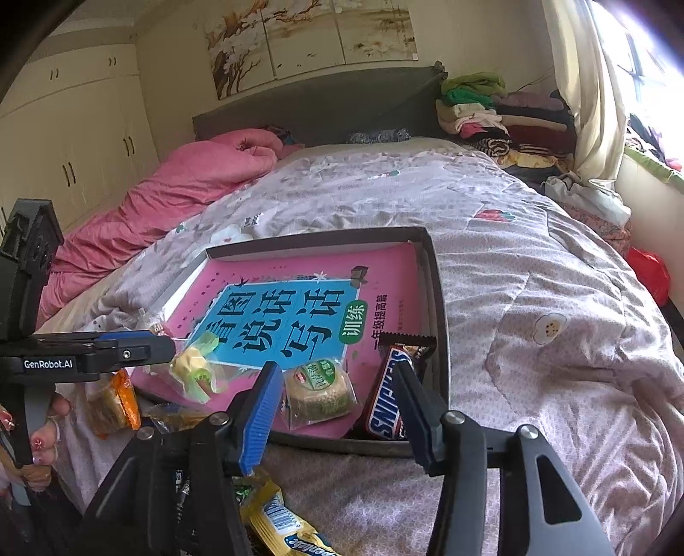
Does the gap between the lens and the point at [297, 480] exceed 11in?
No
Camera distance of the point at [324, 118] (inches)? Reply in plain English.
Seen from the camera, the point at [324, 118] lies at a depth of 64.8in.
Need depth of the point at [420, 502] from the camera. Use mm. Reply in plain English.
The estimated depth of the point at [420, 502] from the camera is 104mm.
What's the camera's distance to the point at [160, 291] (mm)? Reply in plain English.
Measured from the camera, the point at [160, 291] is 306mm away.
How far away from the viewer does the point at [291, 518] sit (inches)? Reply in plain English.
The point at [291, 518] is at a depth of 4.3in.
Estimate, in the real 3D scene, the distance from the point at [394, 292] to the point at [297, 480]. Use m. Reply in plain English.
The distance separating the point at [394, 292] and the point at [297, 480] is roughly 0.175m.
